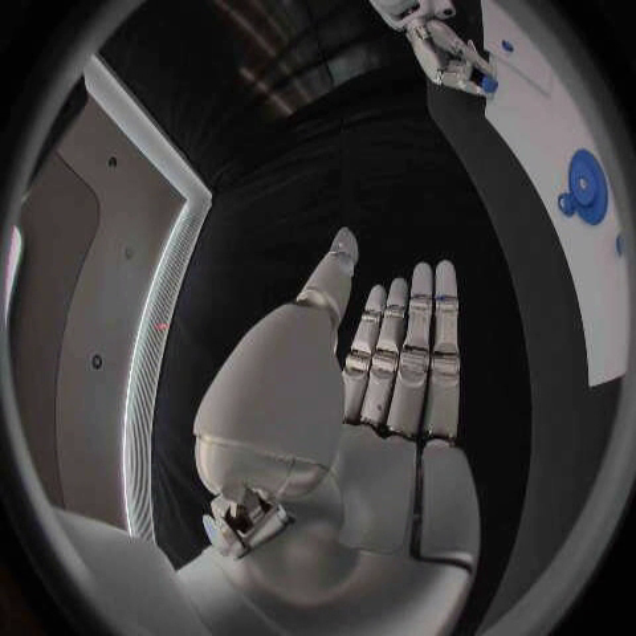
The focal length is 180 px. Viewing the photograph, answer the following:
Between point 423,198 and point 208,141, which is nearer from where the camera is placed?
point 423,198

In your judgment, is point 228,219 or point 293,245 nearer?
point 293,245

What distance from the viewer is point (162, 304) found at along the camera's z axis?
106.2 centimetres

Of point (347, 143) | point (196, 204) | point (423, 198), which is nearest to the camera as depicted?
point (423, 198)

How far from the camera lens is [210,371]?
30.48 inches

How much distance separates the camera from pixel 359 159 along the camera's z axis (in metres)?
0.823

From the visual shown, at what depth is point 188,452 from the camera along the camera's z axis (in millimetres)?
666

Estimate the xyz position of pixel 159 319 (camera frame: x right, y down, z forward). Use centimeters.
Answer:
(-121.7, 0.1, 103.0)

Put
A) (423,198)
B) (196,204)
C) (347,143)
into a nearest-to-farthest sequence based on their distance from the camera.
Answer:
(423,198)
(347,143)
(196,204)

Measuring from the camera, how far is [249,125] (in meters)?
1.007

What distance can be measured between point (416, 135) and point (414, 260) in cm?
71.9

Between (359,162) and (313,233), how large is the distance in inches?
17.20

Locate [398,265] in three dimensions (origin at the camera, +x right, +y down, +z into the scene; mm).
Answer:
(261, -148, 572)

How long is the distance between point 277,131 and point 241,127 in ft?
0.991

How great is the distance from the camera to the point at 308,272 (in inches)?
28.51

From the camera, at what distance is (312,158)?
101.4cm

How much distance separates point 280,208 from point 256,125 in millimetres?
707

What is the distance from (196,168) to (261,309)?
163.9 centimetres

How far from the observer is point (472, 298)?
1.436 ft

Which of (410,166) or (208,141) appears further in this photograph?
(208,141)

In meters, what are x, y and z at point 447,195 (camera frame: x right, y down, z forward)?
(0.513, -0.406, 0.563)

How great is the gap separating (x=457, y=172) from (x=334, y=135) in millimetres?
848

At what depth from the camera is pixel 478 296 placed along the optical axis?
429mm
